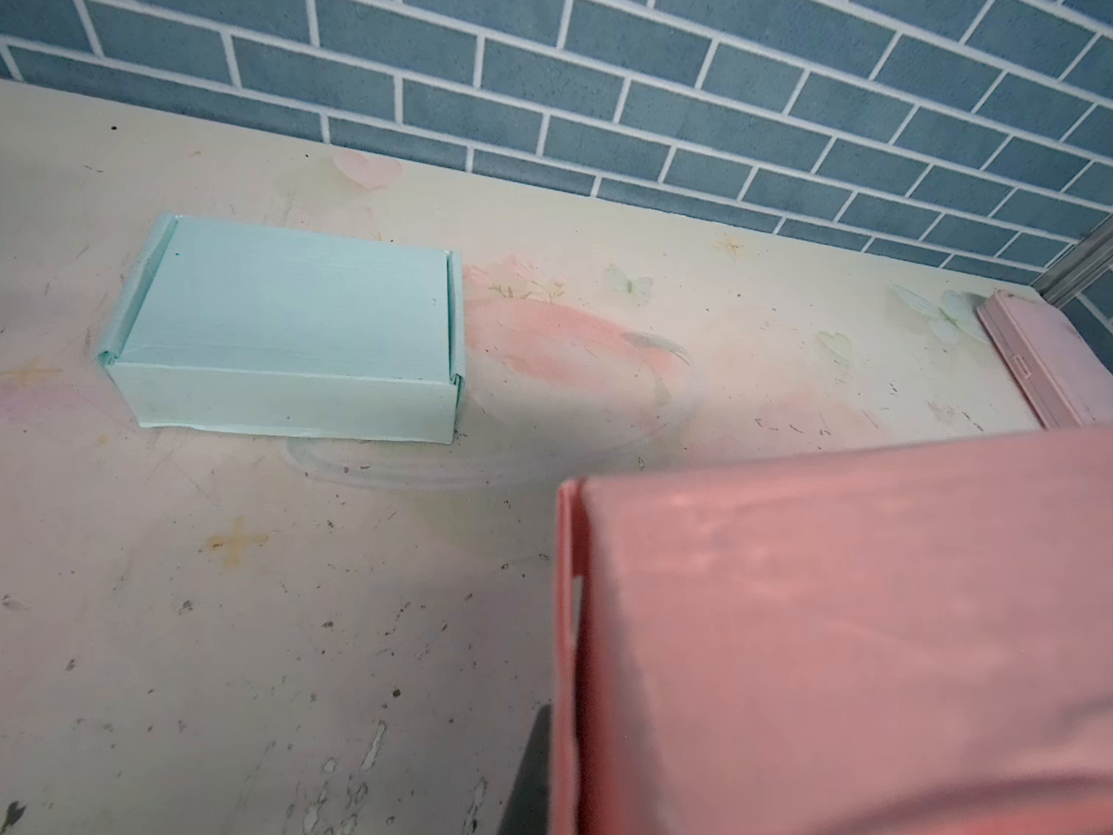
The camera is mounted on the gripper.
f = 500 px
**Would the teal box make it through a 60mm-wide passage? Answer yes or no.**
no

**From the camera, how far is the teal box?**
Looks like 246mm.

